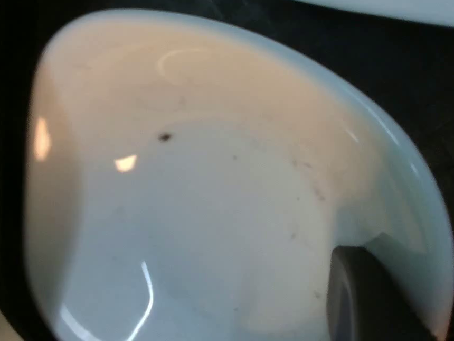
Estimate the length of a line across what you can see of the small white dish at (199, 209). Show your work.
True span ≈ 11.8 cm
Edges: (26, 175), (431, 175)
Span in pixels = 431 − 26 = 405 px
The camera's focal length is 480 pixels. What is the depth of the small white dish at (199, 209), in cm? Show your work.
Depth = focal length × true span / span in pixels = 480 × 11.8 / 405 = 14.0 cm
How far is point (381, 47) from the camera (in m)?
0.127
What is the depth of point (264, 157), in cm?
13.6
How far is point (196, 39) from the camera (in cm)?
12.5
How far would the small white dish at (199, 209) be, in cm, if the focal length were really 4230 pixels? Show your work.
Depth = focal length × true span / span in pixels = 4230 × 11.8 / 405 = 123.2 cm
